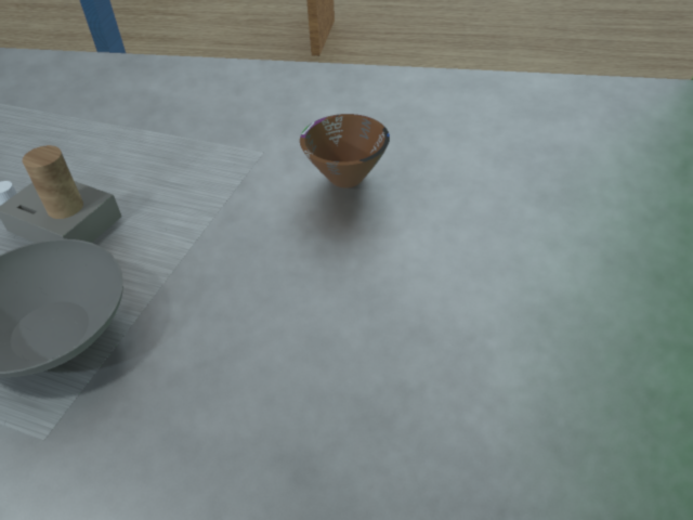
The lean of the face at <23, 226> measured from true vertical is 1°.
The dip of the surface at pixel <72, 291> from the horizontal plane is 34°.
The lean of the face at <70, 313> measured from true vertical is 90°.
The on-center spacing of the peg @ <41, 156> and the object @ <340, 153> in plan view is 250 millimeters.
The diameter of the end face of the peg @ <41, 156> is 30 millimeters.
